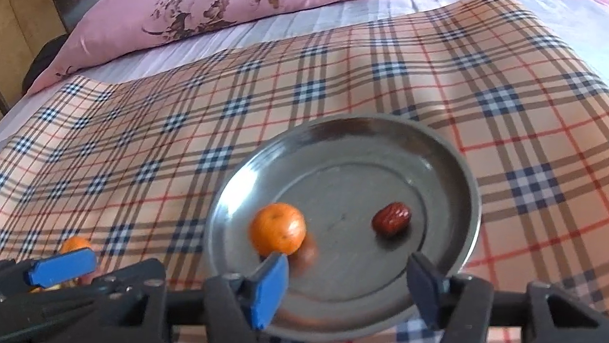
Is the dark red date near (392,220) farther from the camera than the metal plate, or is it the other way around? metal plate
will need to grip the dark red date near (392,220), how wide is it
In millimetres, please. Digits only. 30
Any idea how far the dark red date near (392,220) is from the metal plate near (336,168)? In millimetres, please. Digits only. 88
